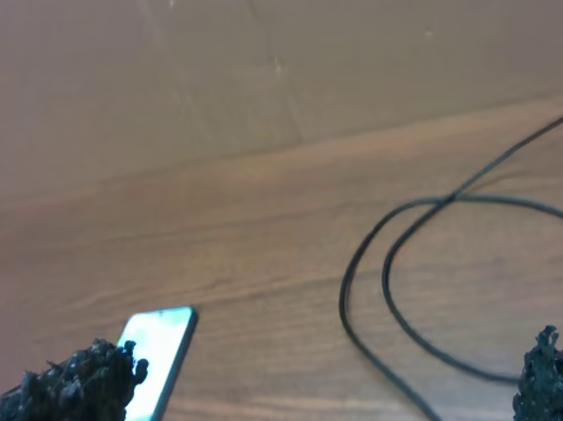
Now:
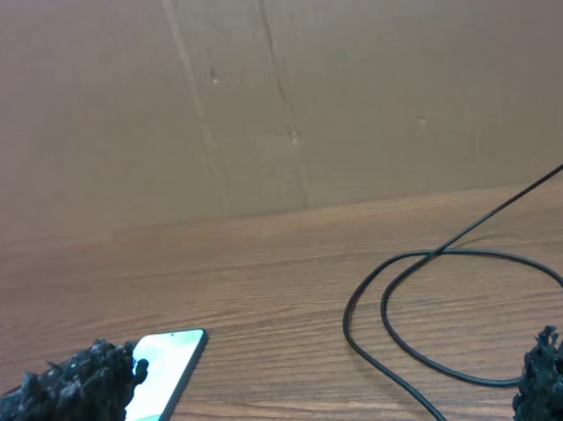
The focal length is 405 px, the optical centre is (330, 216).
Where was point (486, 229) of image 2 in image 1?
[506, 166]
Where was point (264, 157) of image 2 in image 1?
[245, 89]
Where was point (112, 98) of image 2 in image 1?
[58, 33]
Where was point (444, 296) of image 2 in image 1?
[454, 260]
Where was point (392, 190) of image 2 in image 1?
[395, 117]
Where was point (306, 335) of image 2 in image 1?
[301, 313]
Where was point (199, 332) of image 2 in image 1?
[188, 311]
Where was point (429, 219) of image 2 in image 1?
[438, 153]
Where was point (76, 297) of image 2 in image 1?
[66, 265]
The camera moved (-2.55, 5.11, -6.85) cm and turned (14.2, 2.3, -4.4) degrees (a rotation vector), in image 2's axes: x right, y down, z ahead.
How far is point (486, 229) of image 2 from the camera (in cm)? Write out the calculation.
Match in image 1: (506, 166)
Lens distortion: small
Corrected for the turn = (506, 166) rotated by (-14.2, -2.3, 4.4) degrees = (487, 280)
Shift in y = 280 - 229 = 51 px
Pixels from centre = 280 - 216 = 64 px
Depth = (focal length · move down - pixels from centre · move ahead) / shift = (405 · 5.11 - 64 · (-6.85)) / 51 = (2069.55 - (-438.4)) / 51 = 2507.95 / 51 = 49.2 cm
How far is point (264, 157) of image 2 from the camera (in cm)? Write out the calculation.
Match in image 1: (245, 89)
Lens distortion: small
Corrected for the turn = (245, 89) rotated by (-14.2, -2.3, 4.4) degrees = (238, 186)
Shift in y = 186 - 157 = 29 px
Pixels from centre = 186 - 216 = -30 px
Depth = (focal length · move down - pixels from centre · move ahead) / shift = (405 · 5.11 - (-30) · (-6.85)) / 29 = (2069.55 - 205.5) / 29 = 1864.05 / 29 = 64.3 cm
